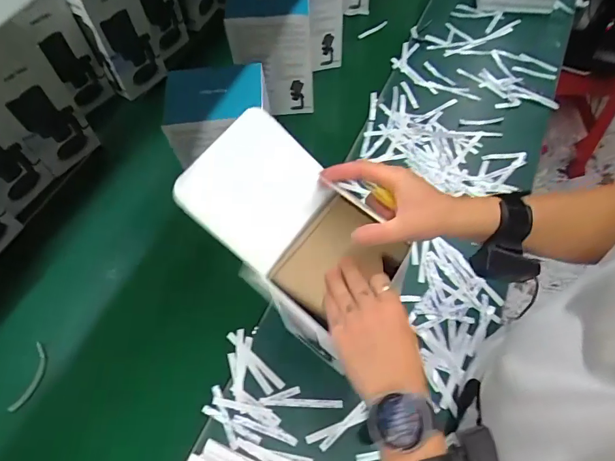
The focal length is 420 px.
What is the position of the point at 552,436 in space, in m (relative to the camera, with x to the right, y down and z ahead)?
(0.193, 0.162, 0.327)

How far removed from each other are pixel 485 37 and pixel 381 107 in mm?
346

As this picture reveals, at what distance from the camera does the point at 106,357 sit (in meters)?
0.68

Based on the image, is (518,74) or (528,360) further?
(518,74)

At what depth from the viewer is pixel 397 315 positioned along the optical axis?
39.6cm

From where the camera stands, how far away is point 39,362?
653 mm

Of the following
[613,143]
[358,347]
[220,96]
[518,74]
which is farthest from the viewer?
[613,143]

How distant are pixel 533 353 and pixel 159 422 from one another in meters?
0.59

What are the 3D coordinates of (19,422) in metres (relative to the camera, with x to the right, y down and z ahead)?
(-0.439, 0.294, 0.637)

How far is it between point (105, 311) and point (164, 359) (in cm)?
12.5

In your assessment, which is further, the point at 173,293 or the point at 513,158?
the point at 513,158

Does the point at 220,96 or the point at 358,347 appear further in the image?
the point at 220,96

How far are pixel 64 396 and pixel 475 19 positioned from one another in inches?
45.91

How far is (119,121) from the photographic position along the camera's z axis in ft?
2.88

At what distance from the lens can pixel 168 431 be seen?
0.70m

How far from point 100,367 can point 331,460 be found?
15.45 inches

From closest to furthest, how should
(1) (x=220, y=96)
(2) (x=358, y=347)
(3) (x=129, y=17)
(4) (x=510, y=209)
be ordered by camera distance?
(2) (x=358, y=347) → (4) (x=510, y=209) → (1) (x=220, y=96) → (3) (x=129, y=17)

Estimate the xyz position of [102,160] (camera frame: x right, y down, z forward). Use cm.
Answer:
(-43.3, -14.7, 88.2)

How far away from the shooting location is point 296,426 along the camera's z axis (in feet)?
1.94

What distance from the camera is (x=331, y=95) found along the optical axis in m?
1.02

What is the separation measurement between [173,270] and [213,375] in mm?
203

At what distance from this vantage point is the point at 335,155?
1179 mm

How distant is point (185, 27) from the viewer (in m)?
1.00
